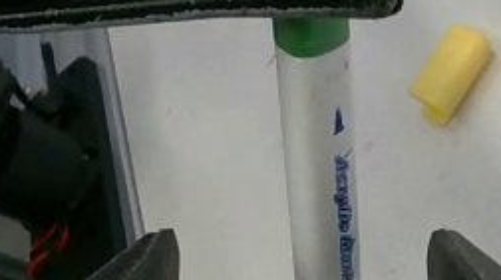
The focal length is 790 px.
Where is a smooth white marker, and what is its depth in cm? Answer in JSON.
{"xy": [313, 46], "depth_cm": 12.0}
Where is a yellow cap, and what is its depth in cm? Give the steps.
Location: (462, 54)
Edges: (423, 114), (478, 31)
Size in the image = sqrt((478 - 423)^2 + (114 - 31)^2) = 100 px
True size: about 4.4 cm
Depth = focal length * true size / size in the image = 790 * 4.4 / 100 = 34.8 cm
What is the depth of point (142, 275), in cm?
11.6
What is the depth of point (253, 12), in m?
0.113
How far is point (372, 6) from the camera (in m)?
0.102
